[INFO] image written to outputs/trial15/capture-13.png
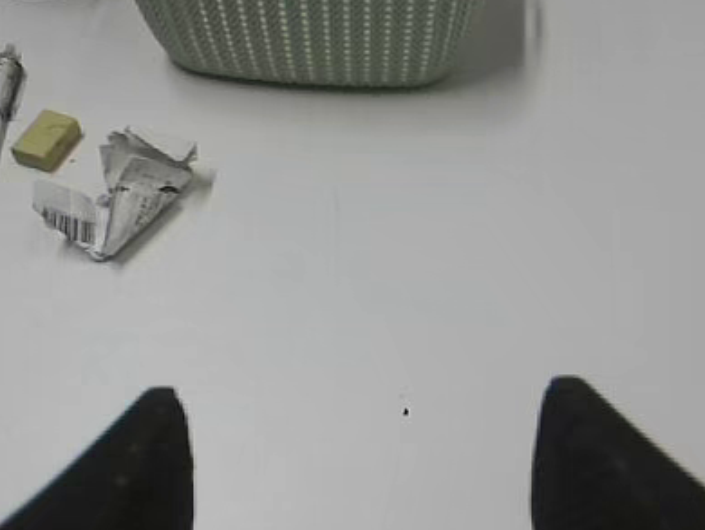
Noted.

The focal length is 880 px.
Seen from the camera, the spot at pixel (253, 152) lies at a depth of 475 mm.
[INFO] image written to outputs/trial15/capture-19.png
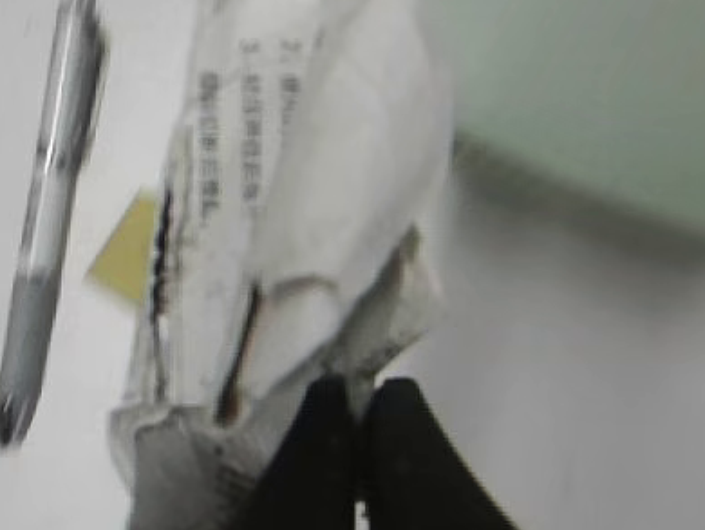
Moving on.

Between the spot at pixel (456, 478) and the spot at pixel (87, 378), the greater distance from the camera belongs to the spot at pixel (87, 378).
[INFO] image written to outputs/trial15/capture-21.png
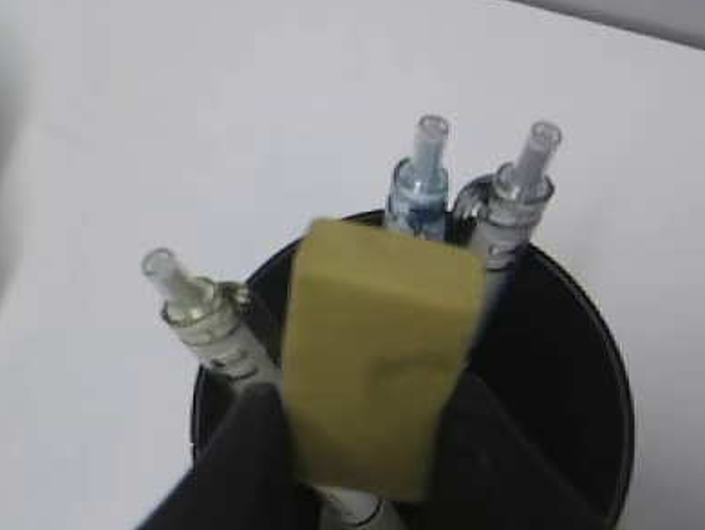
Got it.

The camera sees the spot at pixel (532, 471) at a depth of 93 mm.
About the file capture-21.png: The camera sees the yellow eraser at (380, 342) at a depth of 105 mm.
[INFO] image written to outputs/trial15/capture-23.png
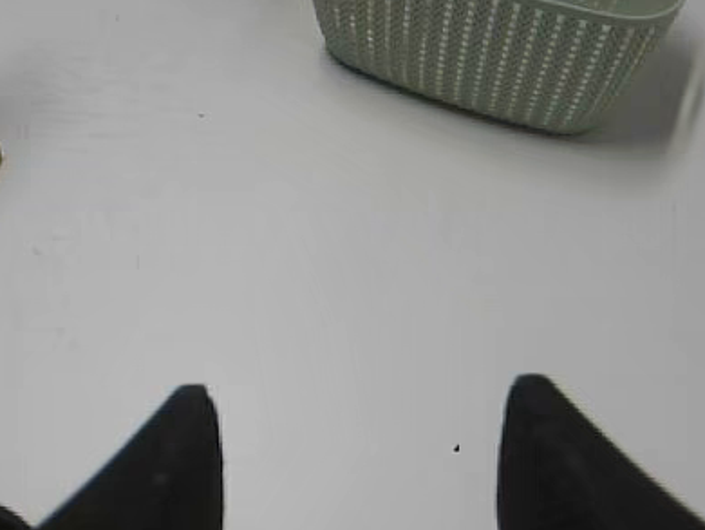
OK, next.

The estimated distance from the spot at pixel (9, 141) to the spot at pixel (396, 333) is 229 mm.
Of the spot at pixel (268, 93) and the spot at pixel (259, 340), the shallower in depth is the spot at pixel (259, 340).
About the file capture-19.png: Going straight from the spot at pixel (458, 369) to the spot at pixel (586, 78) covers 109 mm.
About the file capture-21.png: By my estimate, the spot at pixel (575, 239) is 281 mm from the camera.
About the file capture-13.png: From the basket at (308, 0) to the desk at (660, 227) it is 208 mm.
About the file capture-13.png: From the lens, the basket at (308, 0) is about 447 mm away.
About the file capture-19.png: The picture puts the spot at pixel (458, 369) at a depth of 304 mm.
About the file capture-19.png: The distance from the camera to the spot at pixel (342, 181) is 120 mm.
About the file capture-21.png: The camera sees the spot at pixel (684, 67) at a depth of 298 mm.
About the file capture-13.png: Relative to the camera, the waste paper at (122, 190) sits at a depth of 435 mm.
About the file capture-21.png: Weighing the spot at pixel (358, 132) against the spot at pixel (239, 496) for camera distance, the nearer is the spot at pixel (239, 496).
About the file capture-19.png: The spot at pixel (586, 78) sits 303 mm from the camera.
